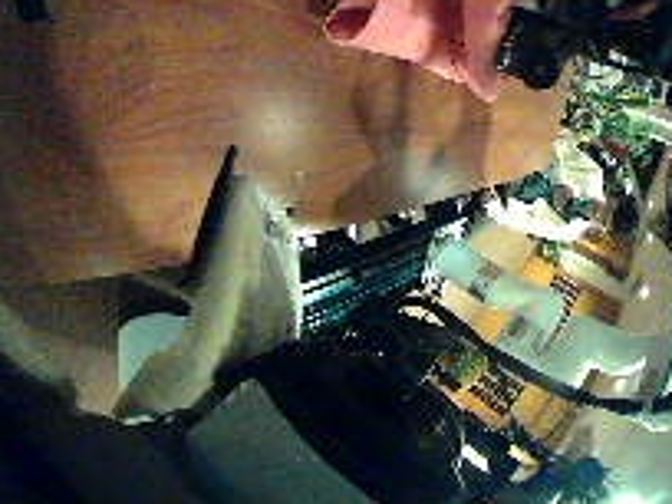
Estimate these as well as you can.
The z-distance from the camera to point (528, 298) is 41.8 centimeters.
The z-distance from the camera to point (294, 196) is 24.8 centimeters.
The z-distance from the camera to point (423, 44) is 15.3 centimeters.
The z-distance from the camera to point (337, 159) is 24.6 centimeters.
